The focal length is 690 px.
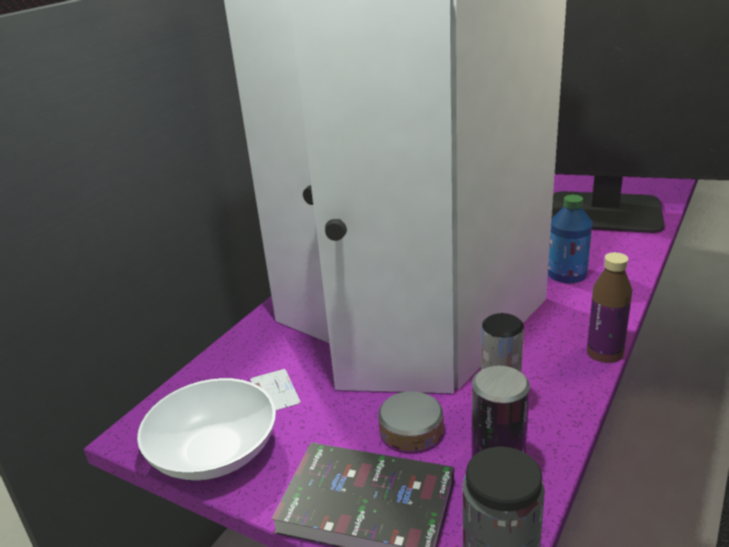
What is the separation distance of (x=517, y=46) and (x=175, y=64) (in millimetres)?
660

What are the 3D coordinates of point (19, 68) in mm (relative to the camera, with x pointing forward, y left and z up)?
(992, 493, 292)

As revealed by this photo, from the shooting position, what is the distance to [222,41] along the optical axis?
1.340m

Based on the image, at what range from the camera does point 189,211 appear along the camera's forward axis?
4.425 ft

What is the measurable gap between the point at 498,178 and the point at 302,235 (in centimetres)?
30.1

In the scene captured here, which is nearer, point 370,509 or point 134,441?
point 370,509

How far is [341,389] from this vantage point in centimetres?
99.9

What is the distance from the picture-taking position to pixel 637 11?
4.067ft

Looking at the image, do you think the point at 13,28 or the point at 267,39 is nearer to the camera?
the point at 267,39

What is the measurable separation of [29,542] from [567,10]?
168.3 centimetres

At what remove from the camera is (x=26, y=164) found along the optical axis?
1.031m

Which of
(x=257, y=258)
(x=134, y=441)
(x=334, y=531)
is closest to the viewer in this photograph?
(x=334, y=531)

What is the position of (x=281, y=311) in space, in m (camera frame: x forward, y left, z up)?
(1.148, 0.138, -0.062)

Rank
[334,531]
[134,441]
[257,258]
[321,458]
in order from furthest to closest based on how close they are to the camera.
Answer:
[257,258] → [134,441] → [321,458] → [334,531]

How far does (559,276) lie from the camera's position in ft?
3.980

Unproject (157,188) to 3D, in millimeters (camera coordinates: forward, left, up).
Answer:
(1265, 377, 155)

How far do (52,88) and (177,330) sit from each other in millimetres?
527

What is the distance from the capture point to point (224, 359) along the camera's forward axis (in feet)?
3.574

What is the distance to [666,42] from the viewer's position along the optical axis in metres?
1.252

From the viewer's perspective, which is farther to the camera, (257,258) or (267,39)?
(257,258)

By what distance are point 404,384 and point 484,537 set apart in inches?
13.37

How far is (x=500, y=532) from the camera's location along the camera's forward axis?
646 millimetres

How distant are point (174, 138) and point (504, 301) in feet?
2.212
